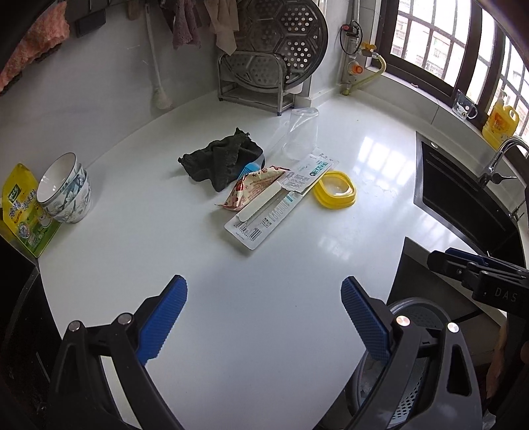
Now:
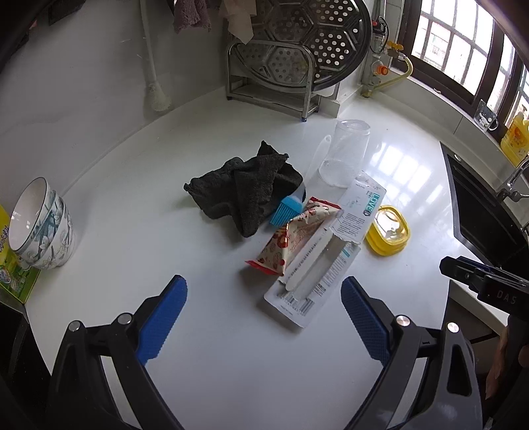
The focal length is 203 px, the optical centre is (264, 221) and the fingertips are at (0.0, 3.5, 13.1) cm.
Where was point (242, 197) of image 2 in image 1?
[216, 163]
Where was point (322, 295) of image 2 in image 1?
[267, 227]
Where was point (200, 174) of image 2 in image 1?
[191, 152]
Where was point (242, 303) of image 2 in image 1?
[209, 234]
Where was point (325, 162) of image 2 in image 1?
[287, 143]
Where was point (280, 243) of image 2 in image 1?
[237, 188]
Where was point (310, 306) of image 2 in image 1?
[258, 234]
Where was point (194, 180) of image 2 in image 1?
[186, 155]
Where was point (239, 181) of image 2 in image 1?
[215, 153]
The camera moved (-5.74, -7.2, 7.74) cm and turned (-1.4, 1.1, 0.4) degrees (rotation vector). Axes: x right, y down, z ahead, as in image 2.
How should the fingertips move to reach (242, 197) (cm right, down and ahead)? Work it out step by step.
In image 1: (216, 163)
Lens distortion: too large to triangulate
Depth ≈ 22.4 cm
Right of the camera = (x − centre x) × depth / focal length = (242 − 264) × 22.4 / 203 = -2.4 cm
Down from the camera = (y − centre y) × depth / focal length = (197 − 221) × 22.4 / 203 = -2.6 cm
From the fingertips = (right, down, depth) − fingertips = (-2.4, -2.6, 22.4) − (0.0, 3.5, 13.1) = (-2.4, -6.1, 9.3) cm
Between the fingers? no
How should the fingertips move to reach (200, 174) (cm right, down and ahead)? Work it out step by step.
In image 1: (191, 152)
Lens distortion: too large to triangulate
Depth ≈ 29.1 cm
Right of the camera ≈ -9.6 cm
Down from the camera ≈ -7.1 cm
From the fingertips = (right, down, depth) − fingertips = (-9.6, -7.1, 29.1) − (0.0, 3.5, 13.1) = (-9.6, -10.6, 16.0) cm
Between the fingers? no
